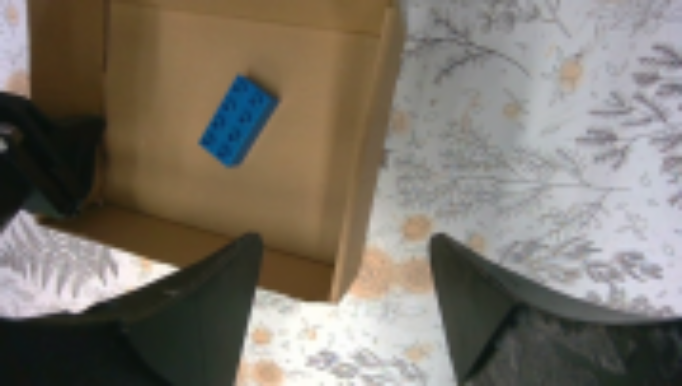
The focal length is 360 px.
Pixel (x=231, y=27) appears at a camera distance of 29 centimeters.
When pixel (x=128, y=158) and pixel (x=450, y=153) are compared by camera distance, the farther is pixel (x=128, y=158).
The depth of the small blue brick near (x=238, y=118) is 27 centimeters.
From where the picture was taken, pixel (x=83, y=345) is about 5 centimeters away.
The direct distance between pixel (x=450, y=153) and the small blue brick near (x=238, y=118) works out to 16 centimeters.
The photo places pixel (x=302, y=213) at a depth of 30 centimeters.
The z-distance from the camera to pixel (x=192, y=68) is 30 centimeters.
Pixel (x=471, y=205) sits 26 centimeters from the camera.
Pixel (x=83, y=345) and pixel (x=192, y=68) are 29 centimeters apart.
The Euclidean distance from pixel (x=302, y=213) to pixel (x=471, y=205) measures 13 centimeters.
